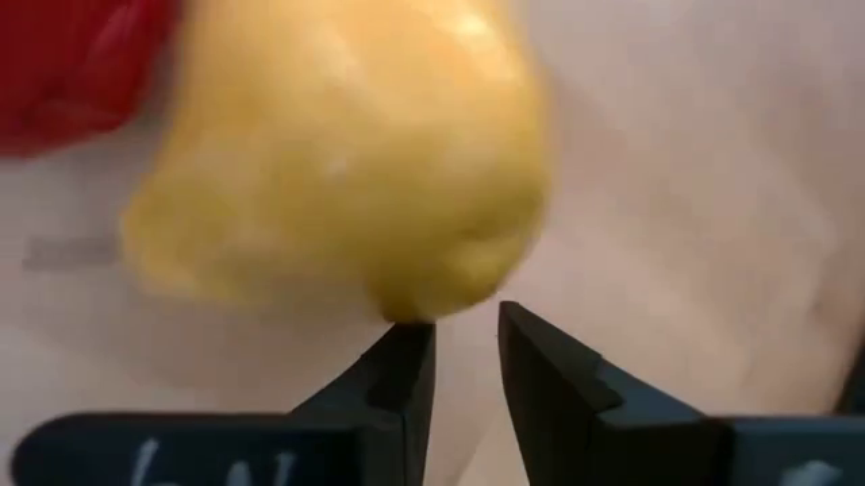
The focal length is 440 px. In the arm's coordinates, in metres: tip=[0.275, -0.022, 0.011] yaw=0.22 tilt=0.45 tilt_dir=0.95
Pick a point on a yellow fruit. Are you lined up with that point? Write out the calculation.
Yellow fruit: pixel (350, 149)
Going straight down, the gripper lands at: (443, 301)
Offset right in the image ≈ -0.035 m
Offset up in the image ≈ 0.036 m
Image right, in the arm's axes = (cos(yaw), sin(yaw)) = (cos(0.22), sin(0.22)) = (0.976, 0.218)
Image up, in the arm's axes = (-sin(yaw), cos(yaw)) = (-0.218, 0.976)
Move = offset right × image right + offset up × image up = -0.035 × (0.976, 0.218) + 0.036 × (-0.218, 0.976) = (-0.042, 0.028) m
Target = tip + move = (0.275, -0.022) + (-0.042, 0.028) = (0.233, 0.006) m
Distance to move = √((-0.042)² + 0.028²) = 0.050 m
Lined up (within 0.02 m)? 0.050 ≥ 0.02, so no
